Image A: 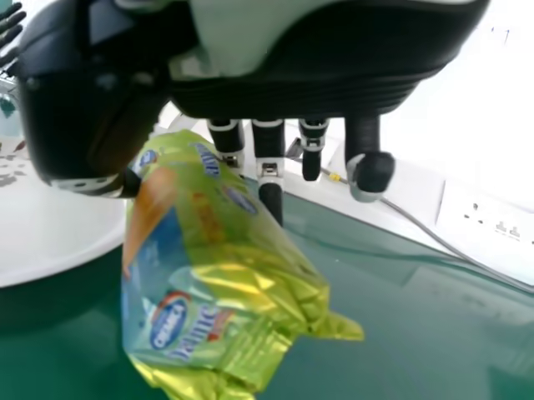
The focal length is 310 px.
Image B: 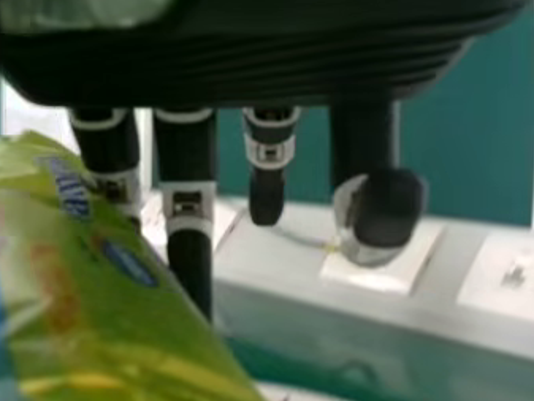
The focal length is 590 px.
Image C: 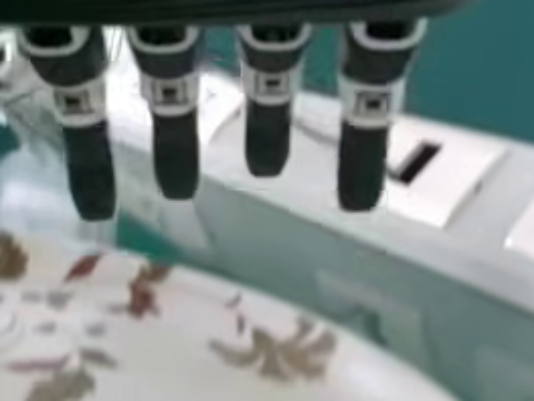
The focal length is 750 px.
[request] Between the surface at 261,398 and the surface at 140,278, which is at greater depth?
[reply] The surface at 140,278
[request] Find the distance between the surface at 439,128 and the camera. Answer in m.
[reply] 0.485 m
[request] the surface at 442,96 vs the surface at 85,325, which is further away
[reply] The surface at 442,96
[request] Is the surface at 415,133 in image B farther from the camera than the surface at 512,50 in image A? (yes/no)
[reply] Yes
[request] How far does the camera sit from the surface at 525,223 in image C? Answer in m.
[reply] 0.411 m
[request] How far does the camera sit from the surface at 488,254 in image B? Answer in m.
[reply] 0.442 m
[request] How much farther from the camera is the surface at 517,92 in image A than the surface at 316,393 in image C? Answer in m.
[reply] 0.137 m
